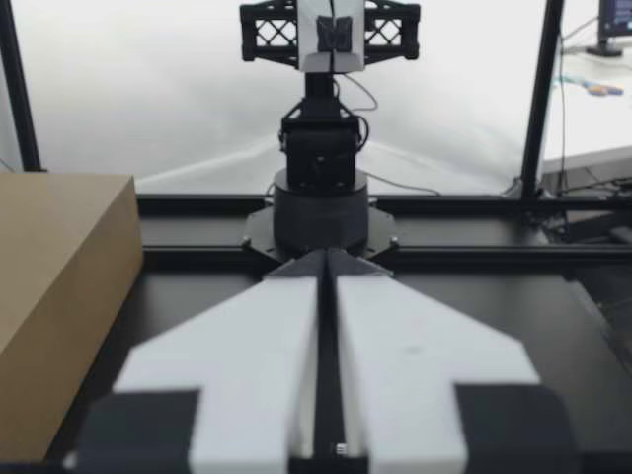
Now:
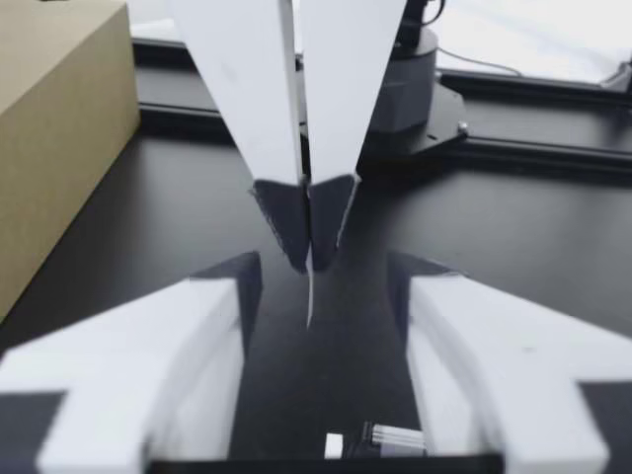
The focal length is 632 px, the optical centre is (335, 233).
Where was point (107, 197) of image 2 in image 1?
[127, 323]
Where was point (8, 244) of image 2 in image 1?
[68, 361]
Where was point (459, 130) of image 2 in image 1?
[391, 243]
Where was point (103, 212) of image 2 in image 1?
[126, 334]
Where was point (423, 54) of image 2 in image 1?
[358, 190]
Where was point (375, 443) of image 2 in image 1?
[342, 455]
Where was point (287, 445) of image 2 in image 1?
out of view
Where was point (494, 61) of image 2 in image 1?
[417, 185]
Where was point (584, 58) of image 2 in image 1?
[488, 175]
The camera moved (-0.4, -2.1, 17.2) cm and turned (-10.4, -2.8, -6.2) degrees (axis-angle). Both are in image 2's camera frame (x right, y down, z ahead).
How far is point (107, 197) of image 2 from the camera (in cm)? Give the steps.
In image 1: (127, 323)
Lens distortion: small
Corrected for the turn = (127, 323) rotated by (10.4, 2.8, 6.2) degrees = (160, 187)
Shift in x = 160 - 107 = 53 px
Pixels from centre = 160 - 335 = -175 px
Depth = (focal length × move right - pixels from centre × move ahead) / shift = (632 × (-0.4) - (-175) × 17.2) / 53 = (-252.8 - (-3010)) / 53 = 2757.2 / 53 = 52.0 cm
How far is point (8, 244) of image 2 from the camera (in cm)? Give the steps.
In image 1: (68, 361)
Lens distortion: small
Corrected for the turn = (68, 361) rotated by (10.4, 2.8, 6.2) degrees = (102, 217)
Shift in x = 102 - 8 = 94 px
Pixels from centre = 102 - 335 = -233 px
Depth = (focal length × move right - pixels from centre × move ahead) / shift = (632 × (-0.4) - (-233) × 17.2) / 94 = (-252.8 - (-4007.6)) / 94 = 3754.8 / 94 = 39.9 cm
